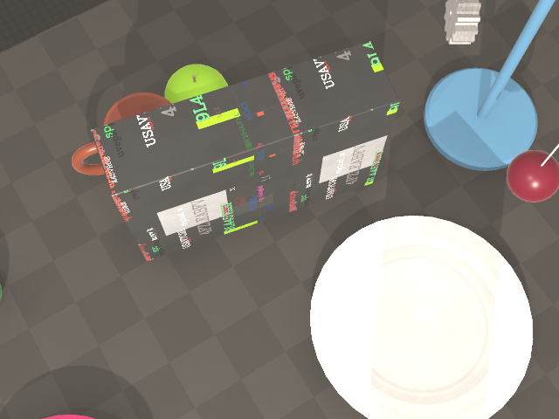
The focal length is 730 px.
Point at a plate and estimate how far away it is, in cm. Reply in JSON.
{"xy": [421, 322], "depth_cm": 64.5}
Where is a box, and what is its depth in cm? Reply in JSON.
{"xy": [249, 149], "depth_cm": 53.2}
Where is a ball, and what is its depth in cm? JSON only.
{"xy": [533, 176], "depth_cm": 55.7}
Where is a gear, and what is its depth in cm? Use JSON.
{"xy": [461, 20], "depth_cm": 49.2}
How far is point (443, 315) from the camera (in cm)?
64.8
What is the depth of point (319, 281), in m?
0.645
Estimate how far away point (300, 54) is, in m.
0.747
